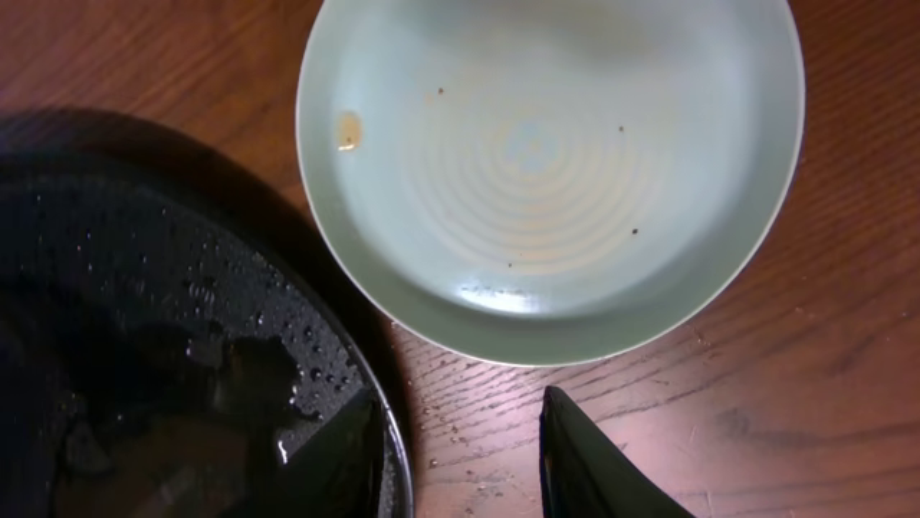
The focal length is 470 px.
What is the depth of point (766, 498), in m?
0.240
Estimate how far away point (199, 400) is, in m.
0.269
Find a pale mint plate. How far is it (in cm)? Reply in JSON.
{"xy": [548, 141], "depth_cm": 19.7}
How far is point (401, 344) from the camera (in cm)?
24.3
